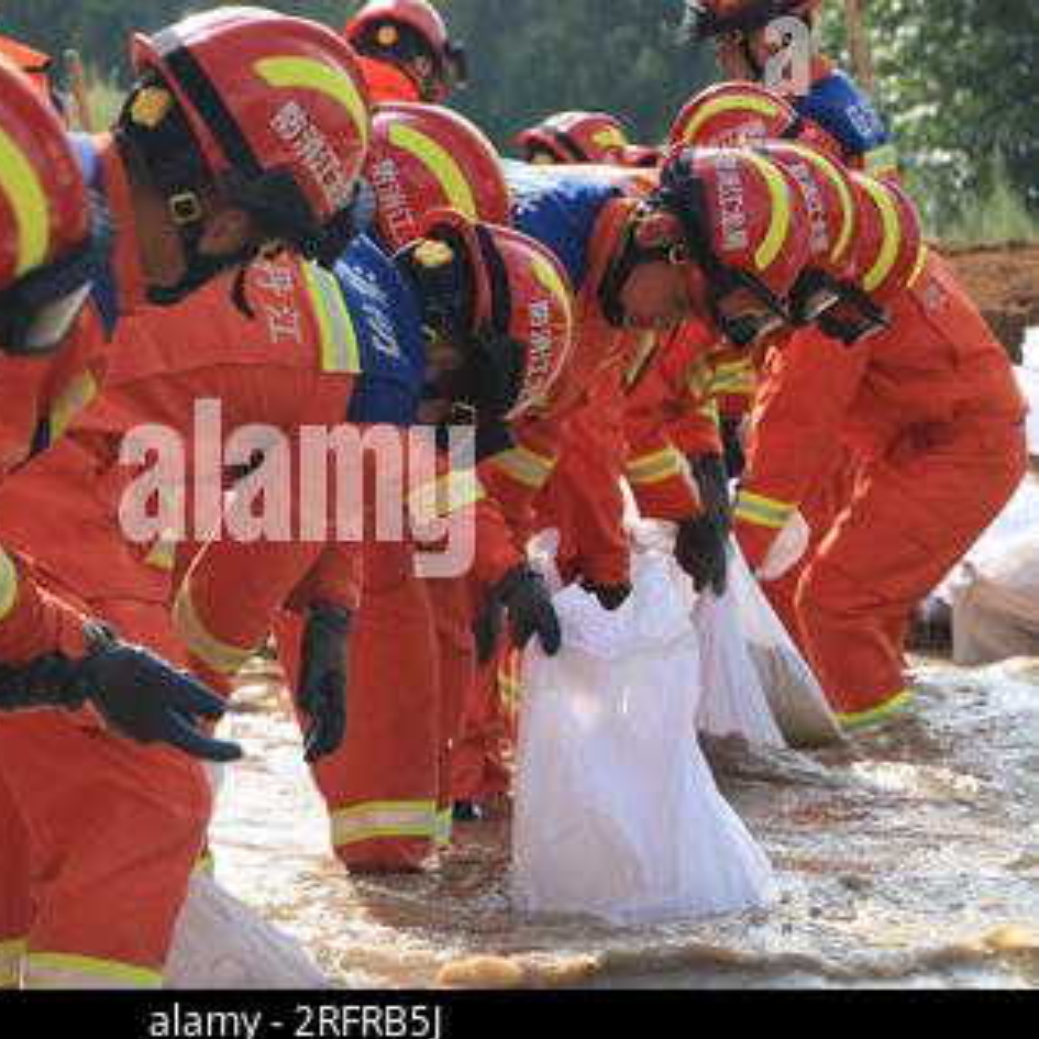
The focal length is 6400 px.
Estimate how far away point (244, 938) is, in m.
10.37
